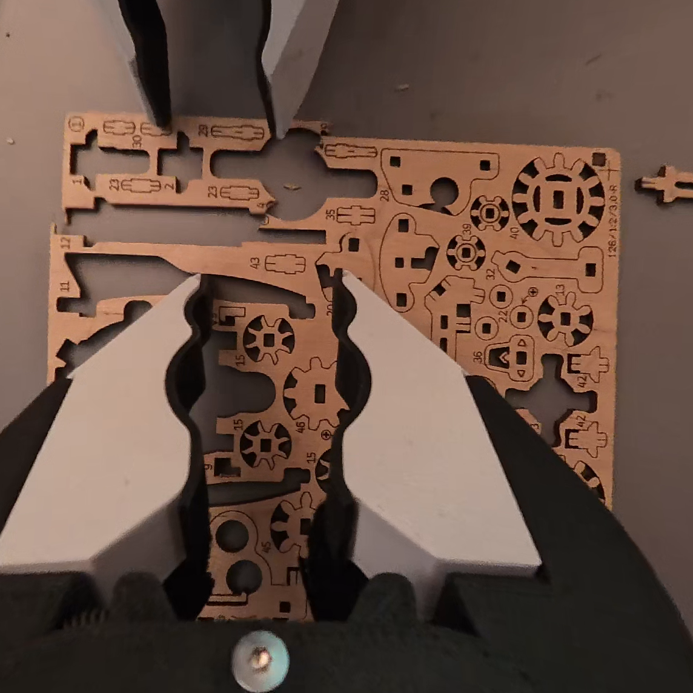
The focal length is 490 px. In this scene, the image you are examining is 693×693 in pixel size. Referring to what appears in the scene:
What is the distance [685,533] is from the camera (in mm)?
184

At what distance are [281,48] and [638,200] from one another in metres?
0.130

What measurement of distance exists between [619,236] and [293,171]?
0.111 metres

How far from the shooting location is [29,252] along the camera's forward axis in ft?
0.458

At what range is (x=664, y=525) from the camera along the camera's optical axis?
0.183 m

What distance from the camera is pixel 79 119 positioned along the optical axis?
14.0 centimetres

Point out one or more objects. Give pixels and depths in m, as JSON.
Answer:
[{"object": "laser-cut wooden parts sheet", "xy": [411, 177], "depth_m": 0.160}]

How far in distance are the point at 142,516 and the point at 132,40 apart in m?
0.117

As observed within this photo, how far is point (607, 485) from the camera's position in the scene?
0.574 ft

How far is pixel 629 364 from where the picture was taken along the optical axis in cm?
17.9

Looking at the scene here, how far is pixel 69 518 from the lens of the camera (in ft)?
0.212

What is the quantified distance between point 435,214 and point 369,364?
0.082 m

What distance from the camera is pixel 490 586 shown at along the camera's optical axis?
0.215 ft

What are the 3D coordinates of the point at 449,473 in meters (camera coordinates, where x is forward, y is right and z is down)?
(0.079, 0.015, 0.019)

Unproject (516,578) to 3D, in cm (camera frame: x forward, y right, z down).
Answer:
(6.7, 2.0, 2.9)
